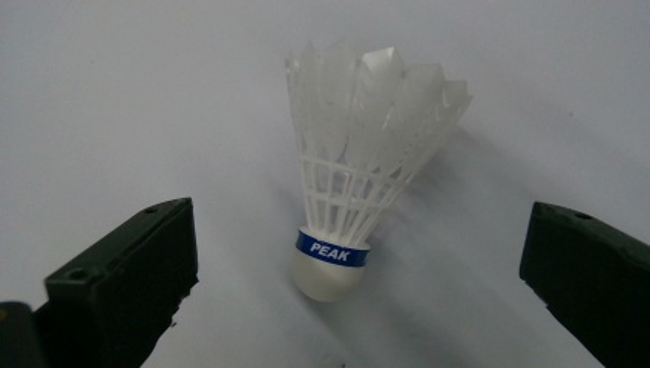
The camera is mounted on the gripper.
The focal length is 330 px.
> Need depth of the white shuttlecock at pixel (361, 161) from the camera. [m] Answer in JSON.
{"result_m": 0.099}
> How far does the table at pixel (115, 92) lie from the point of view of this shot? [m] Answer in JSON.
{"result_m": 0.164}
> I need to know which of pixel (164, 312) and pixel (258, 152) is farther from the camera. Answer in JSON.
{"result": "pixel (258, 152)"}
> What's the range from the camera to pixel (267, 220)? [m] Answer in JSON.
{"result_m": 0.139}
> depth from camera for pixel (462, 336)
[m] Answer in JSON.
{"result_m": 0.117}
